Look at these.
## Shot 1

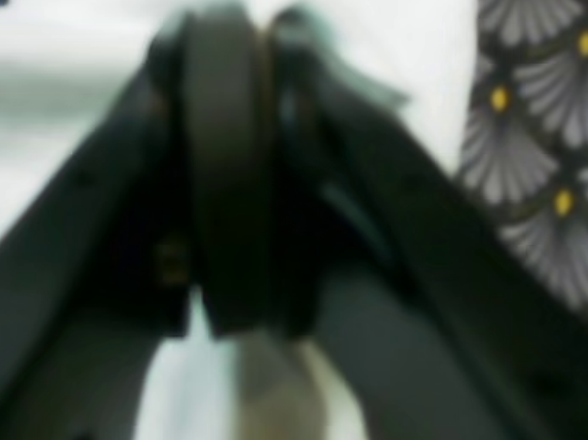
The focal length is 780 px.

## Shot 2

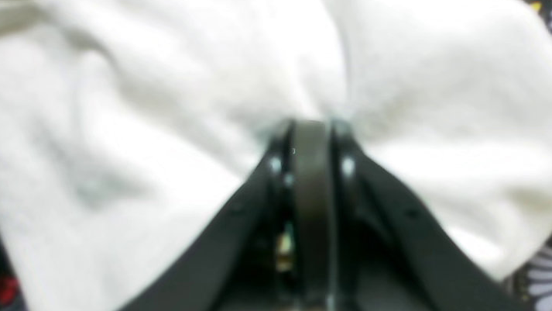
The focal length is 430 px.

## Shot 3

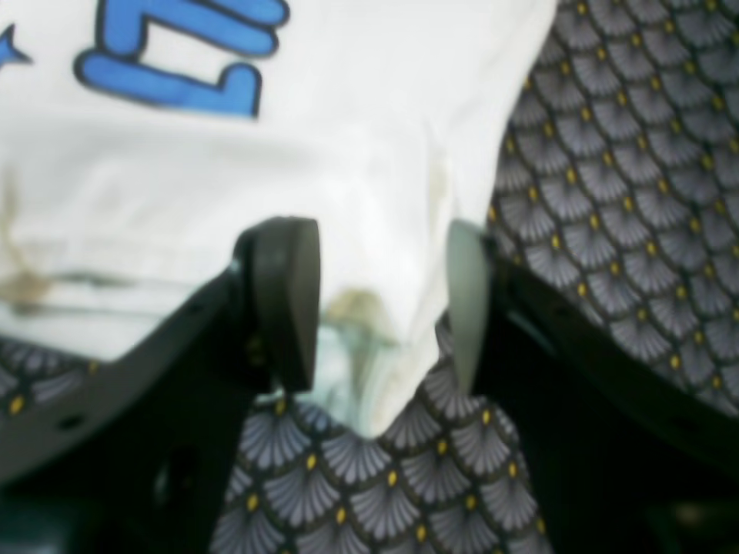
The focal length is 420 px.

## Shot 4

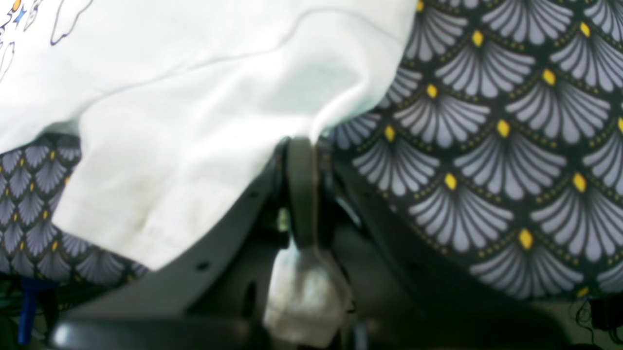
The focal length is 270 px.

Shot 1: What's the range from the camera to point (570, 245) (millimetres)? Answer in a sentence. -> The camera is 188 millimetres from point (570, 245).
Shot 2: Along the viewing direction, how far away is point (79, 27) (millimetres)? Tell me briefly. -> About 141 millimetres.
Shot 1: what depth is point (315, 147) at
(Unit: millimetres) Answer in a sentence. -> Point (315, 147) sits about 92 millimetres away.
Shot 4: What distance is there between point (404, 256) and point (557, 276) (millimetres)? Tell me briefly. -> Around 100 millimetres.
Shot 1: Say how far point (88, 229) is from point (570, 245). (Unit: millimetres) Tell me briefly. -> Looks like 140 millimetres.
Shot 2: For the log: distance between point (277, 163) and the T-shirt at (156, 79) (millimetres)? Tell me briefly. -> Just about 52 millimetres.
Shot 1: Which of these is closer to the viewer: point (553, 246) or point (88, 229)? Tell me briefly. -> point (88, 229)
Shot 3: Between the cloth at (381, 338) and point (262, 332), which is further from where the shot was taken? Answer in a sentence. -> That's the cloth at (381, 338).
